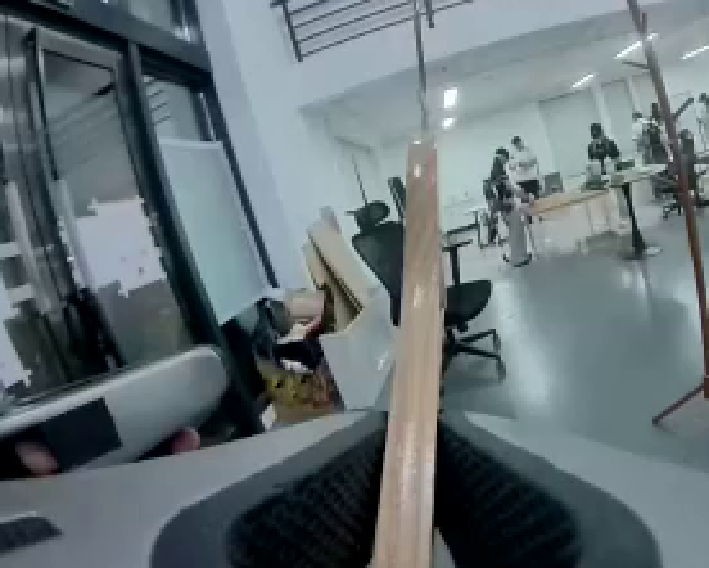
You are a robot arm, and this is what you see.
What distance is the point at x=152, y=19 from the camera at (metres)? Use a full sentence.
=> The scene depth at the point at x=152, y=19 is 2.61 m.
i need the depth for the point at x=96, y=152
Measure in metres. Use a full sentence.
=> The point at x=96, y=152 sits 1.94 m from the camera.
From this vantage point, how far off is the point at x=586, y=355 (metres)? Use a full sentence.
=> The z-distance from the camera to the point at x=586, y=355 is 2.12 m.
How far is the point at x=294, y=8 from where the picture was taken (metres)? Use a full sentence.
=> The camera sees the point at x=294, y=8 at a depth of 3.88 m.
how about the point at x=448, y=57, is it farther than 5.9 m from the camera
Yes or no?
=> no
